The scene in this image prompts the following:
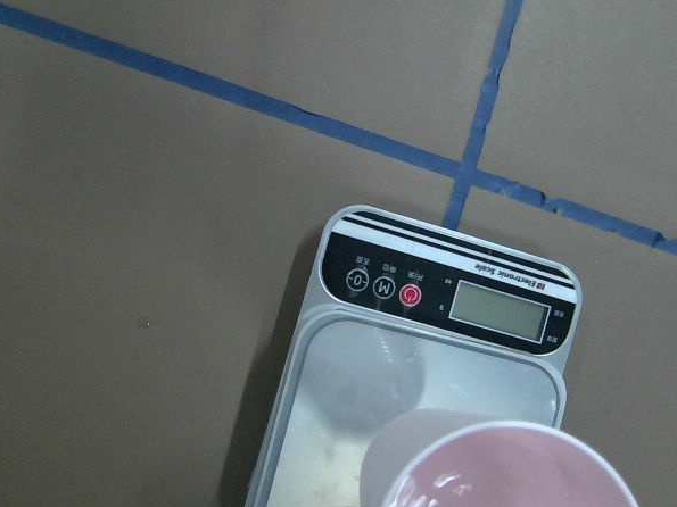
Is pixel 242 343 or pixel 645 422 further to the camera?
pixel 645 422

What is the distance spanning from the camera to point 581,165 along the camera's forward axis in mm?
313

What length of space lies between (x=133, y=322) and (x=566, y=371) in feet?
0.807

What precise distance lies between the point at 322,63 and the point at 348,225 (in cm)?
9.2

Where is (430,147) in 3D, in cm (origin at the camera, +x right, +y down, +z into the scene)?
(5.2, -6.0, 29.9)

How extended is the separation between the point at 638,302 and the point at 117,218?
0.990 ft

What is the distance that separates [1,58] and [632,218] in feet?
1.174

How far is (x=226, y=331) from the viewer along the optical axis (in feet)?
0.927

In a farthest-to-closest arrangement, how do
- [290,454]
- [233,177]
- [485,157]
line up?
[485,157]
[233,177]
[290,454]

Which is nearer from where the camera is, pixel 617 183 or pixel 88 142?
pixel 88 142

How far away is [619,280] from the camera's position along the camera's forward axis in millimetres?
317

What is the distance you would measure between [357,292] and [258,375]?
7.1 cm

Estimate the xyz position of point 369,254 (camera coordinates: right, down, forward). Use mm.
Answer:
(16, 0, 274)

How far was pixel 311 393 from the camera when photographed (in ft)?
0.843

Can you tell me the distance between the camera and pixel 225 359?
0.282 m

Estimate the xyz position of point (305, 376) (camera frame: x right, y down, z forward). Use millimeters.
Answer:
(-16, 60, 256)

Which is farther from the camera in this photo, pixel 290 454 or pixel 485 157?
pixel 485 157

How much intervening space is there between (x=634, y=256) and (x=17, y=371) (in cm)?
34.9

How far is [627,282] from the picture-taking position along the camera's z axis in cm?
31.8

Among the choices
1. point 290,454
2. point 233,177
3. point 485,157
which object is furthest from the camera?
point 485,157

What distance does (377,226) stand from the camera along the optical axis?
27.5 cm

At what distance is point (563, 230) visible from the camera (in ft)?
1.021

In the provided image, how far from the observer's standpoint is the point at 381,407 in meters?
0.261
